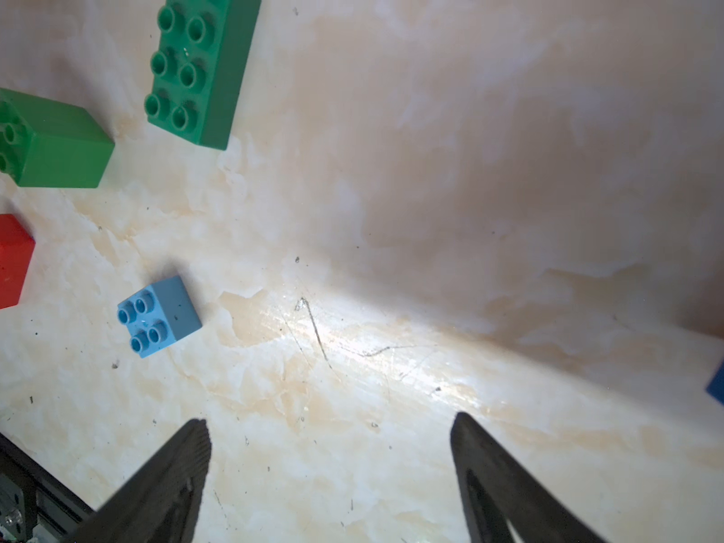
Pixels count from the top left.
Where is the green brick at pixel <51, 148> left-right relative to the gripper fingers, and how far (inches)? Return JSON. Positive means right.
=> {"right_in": -5.5}
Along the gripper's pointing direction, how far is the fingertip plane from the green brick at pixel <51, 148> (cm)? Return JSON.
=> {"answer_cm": 9.5}
